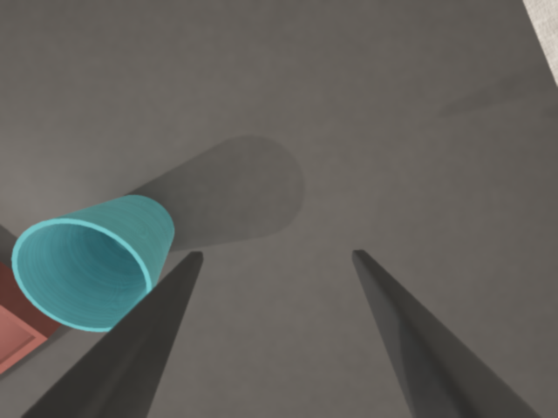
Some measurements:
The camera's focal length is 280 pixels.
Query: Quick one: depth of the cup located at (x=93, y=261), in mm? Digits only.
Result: 229
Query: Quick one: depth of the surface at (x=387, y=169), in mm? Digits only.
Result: 229
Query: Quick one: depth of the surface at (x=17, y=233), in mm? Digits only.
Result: 255
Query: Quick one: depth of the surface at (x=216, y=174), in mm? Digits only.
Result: 232
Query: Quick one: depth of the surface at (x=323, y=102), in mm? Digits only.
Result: 211
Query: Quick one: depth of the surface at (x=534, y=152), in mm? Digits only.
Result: 223
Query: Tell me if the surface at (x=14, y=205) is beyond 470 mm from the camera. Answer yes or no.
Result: no
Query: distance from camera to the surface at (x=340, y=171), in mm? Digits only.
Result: 231
